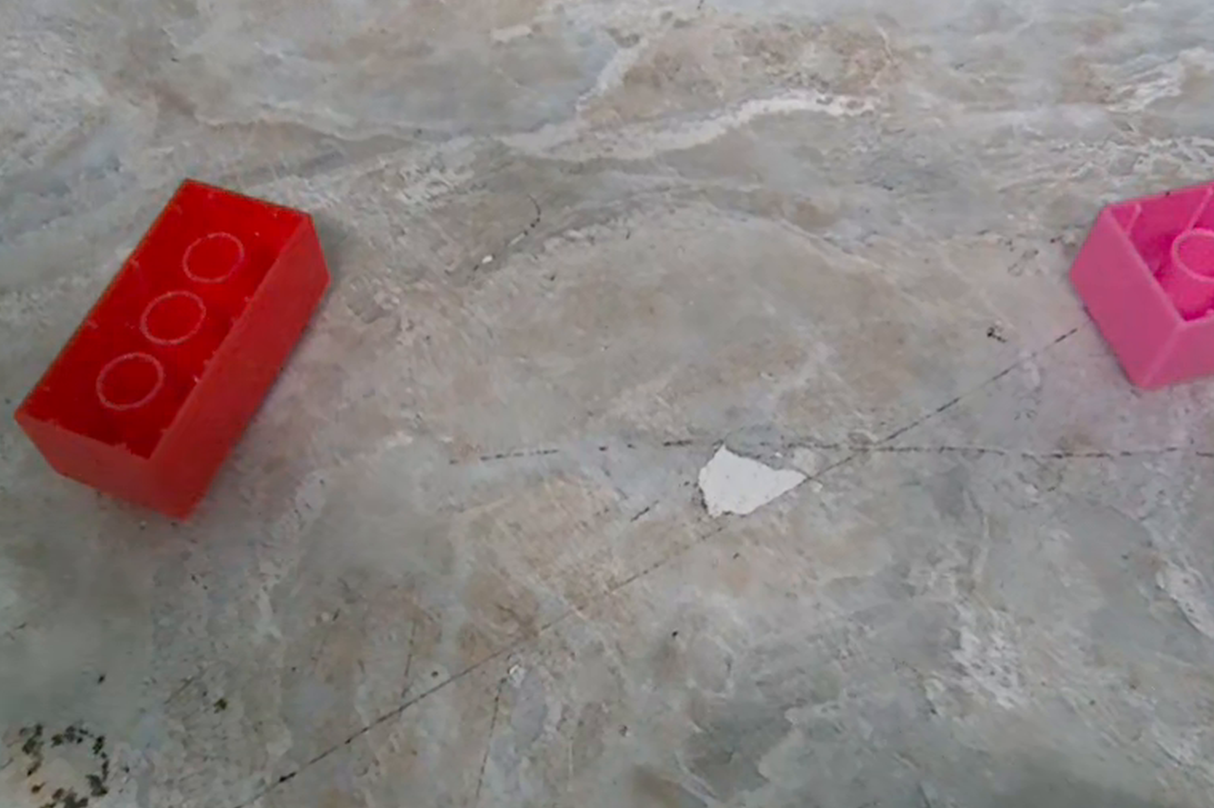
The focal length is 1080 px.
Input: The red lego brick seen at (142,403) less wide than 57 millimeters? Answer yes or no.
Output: yes
